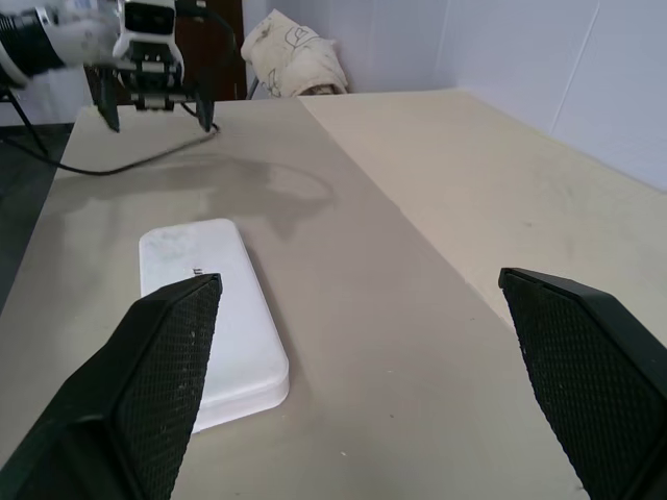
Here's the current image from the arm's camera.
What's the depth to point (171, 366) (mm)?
About 72 mm from the camera.
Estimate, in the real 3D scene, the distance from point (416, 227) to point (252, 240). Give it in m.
approx 0.173 m
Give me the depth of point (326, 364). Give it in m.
I'd estimate 0.290 m.
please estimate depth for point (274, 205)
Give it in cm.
Close to 45.2 cm.
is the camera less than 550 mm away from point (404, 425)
Yes
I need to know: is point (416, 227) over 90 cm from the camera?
No
